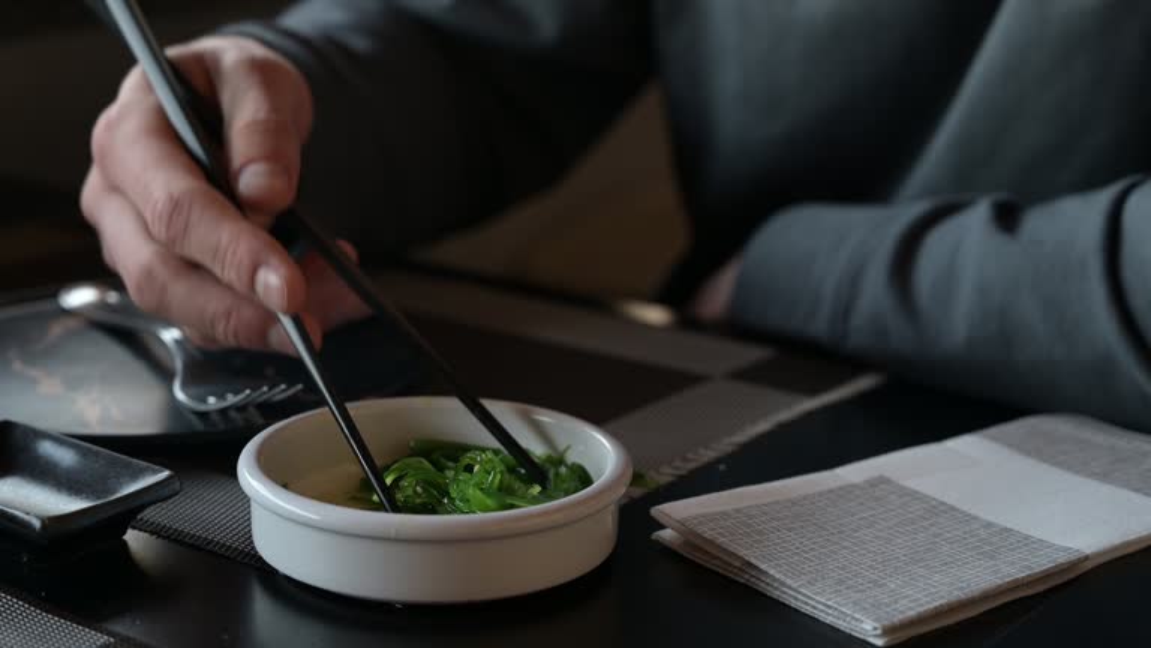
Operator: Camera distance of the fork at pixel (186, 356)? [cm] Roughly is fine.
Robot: Somewhere near 78 centimetres.
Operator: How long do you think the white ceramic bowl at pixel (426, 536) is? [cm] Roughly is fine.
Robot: Looks like 11 centimetres.
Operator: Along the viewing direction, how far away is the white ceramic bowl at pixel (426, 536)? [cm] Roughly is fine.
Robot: Roughly 58 centimetres.
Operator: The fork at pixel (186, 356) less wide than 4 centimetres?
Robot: yes
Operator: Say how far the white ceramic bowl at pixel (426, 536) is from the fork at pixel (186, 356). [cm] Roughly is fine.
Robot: Roughly 23 centimetres in a straight line.
